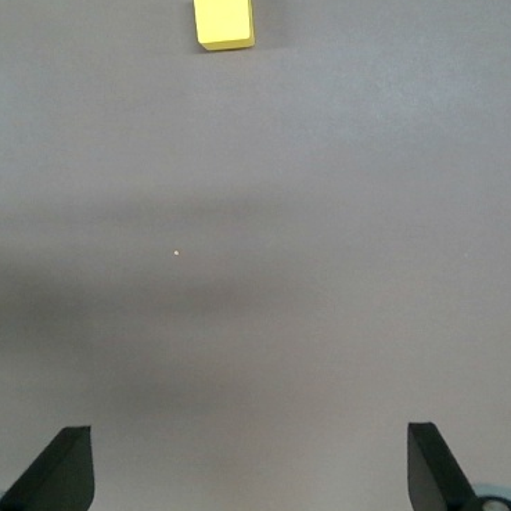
The yellow block lies roughly 0.426 m from the fingertips.
